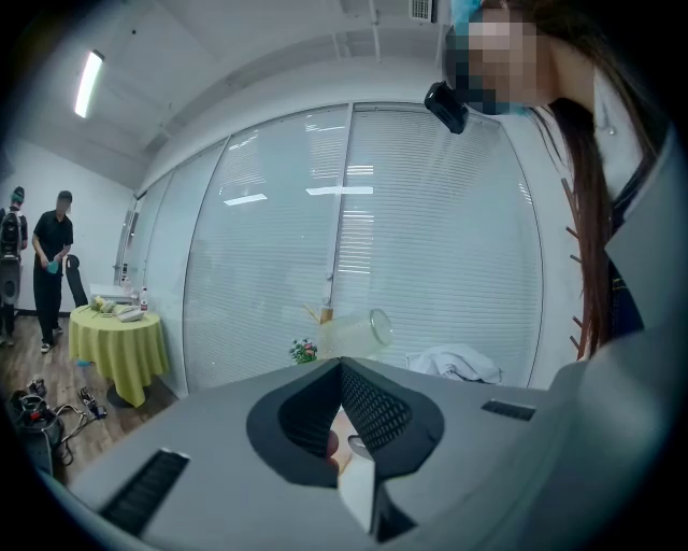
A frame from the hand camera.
<question>Depth estimate for the surface at (295, 208), please. [centimeters] Just the number.</question>
<answer>76.2</answer>
<question>How much distance separates the camera from the surface at (427, 151)? [centimeters] Just the number.</question>
<answer>67.2</answer>
<question>What distance separates the surface at (443, 299) from the camera? [centimeters] Just the number.</question>
<answer>60.1</answer>
<question>Now find how far the surface at (438, 137) is from the surface at (427, 151). [centimeters] Just the number.</question>
<answer>15.3</answer>
<question>More than 51 centimeters between the camera and the surface at (438, 137)?</question>
<answer>yes</answer>
